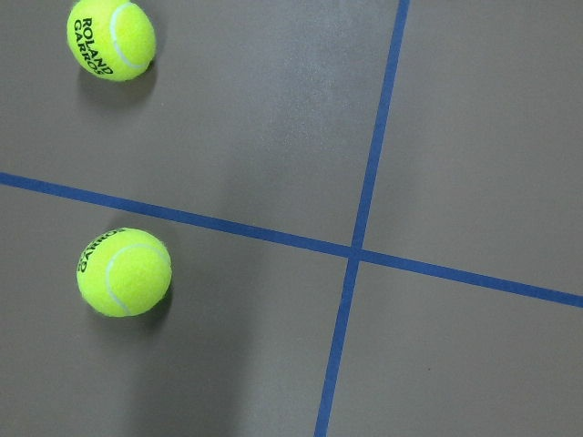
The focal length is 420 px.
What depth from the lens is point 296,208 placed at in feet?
1.234

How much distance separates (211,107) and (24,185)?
17.9 cm

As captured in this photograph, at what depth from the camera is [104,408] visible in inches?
13.79

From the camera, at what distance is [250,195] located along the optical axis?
37.6 centimetres

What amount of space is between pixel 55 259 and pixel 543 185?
1.453 feet

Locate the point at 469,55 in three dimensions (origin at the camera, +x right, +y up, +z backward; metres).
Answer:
(0.169, 0.154, -0.400)

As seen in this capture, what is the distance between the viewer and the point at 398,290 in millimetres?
371

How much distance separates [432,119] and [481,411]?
10.33 inches

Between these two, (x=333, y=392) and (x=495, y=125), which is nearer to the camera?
(x=333, y=392)

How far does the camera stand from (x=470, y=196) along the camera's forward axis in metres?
0.383

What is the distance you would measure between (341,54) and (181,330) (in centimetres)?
28.9

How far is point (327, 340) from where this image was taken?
0.363 metres

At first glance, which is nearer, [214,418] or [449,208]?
[214,418]

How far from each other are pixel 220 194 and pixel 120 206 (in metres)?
0.088

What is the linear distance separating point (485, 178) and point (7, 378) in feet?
1.479

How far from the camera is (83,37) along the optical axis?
325 millimetres

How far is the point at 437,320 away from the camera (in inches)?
14.52

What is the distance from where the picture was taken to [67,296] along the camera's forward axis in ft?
1.181

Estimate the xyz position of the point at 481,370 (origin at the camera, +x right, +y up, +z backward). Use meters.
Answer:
(0.165, -0.133, -0.365)

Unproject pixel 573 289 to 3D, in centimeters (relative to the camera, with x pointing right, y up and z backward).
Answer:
(25.3, -6.6, -37.6)

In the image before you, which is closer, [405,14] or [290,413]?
[290,413]
